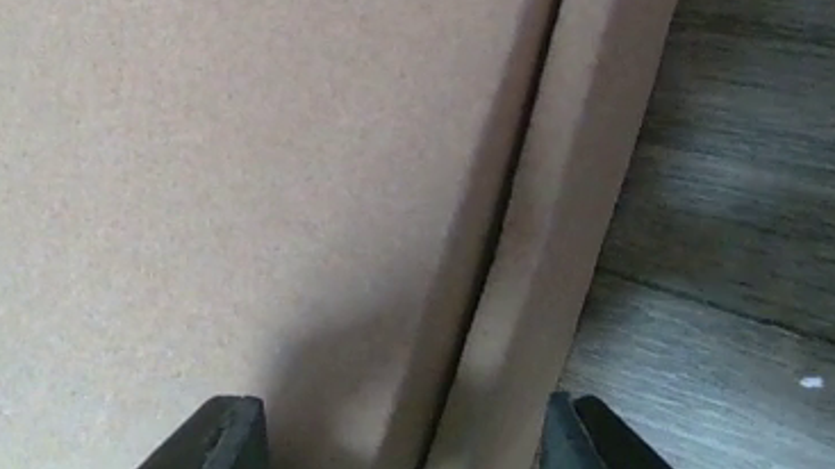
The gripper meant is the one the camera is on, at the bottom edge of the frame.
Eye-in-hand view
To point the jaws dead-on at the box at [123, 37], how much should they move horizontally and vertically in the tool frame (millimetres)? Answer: 35 millimetres left / 35 millimetres up
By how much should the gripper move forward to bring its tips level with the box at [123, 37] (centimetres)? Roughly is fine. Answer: Roughly 3 centimetres
